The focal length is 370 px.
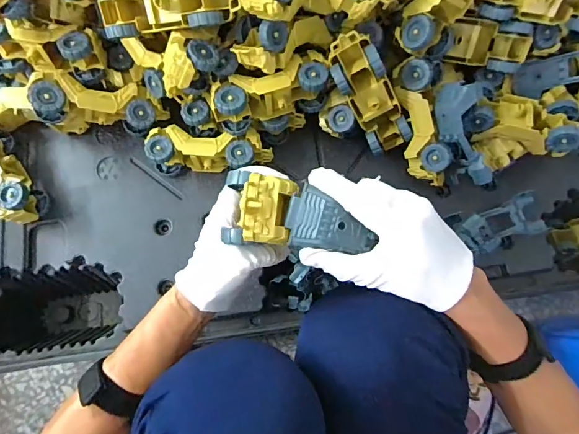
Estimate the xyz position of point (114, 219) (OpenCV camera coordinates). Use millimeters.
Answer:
(-259, 3, 556)

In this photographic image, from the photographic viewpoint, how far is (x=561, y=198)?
55.2 cm

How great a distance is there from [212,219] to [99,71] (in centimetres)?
34.1

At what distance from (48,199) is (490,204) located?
661 mm

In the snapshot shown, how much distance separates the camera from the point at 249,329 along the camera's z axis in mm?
525

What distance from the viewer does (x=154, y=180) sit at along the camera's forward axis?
56.4 cm

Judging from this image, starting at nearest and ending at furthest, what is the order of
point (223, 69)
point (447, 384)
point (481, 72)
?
1. point (447, 384)
2. point (223, 69)
3. point (481, 72)

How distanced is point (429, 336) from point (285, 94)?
13.66 inches

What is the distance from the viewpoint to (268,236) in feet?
0.963

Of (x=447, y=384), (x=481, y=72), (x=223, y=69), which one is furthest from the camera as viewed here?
(x=481, y=72)

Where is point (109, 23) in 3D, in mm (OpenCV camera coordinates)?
(-224, -241, 466)

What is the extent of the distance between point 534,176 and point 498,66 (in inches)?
6.59

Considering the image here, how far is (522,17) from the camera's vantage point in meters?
0.472

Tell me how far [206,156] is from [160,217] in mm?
119

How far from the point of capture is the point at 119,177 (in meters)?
0.570

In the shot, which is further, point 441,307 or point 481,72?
point 481,72

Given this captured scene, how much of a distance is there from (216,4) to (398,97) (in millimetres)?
261

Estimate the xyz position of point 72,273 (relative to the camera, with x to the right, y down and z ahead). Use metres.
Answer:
(-0.322, 0.084, 0.554)

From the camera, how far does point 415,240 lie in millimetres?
278

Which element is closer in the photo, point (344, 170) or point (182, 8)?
point (182, 8)

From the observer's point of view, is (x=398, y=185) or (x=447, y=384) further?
(x=398, y=185)

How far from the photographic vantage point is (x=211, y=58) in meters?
0.451

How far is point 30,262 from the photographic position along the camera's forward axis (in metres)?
0.549
